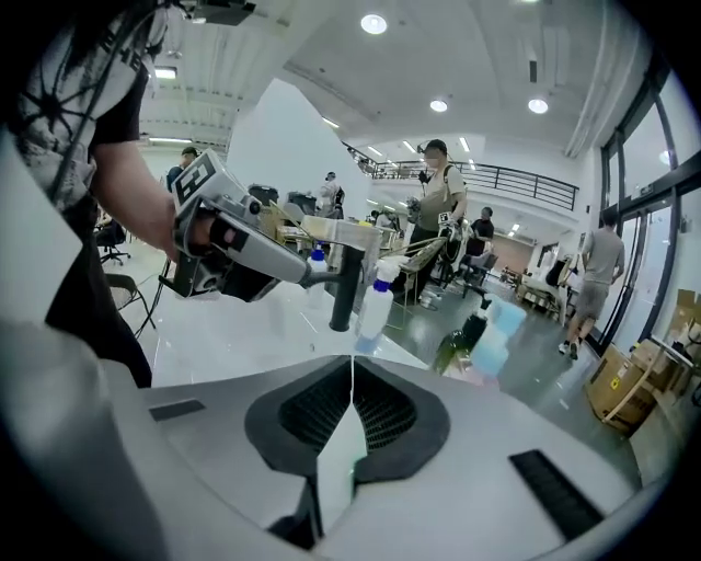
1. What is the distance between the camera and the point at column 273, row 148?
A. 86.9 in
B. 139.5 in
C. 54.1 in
A
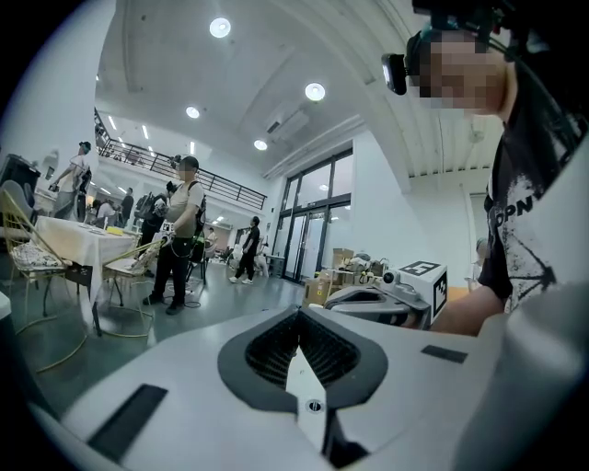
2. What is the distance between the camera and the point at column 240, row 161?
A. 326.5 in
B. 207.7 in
B
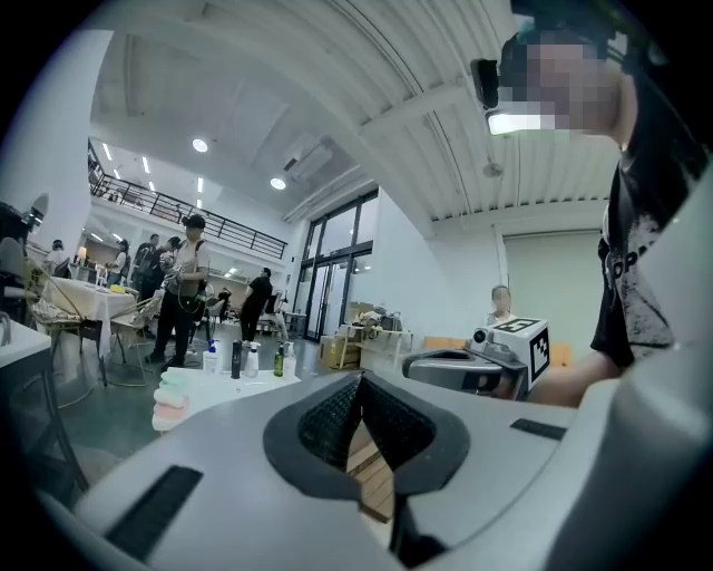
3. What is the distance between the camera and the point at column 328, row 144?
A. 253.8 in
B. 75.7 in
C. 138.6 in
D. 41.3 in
C
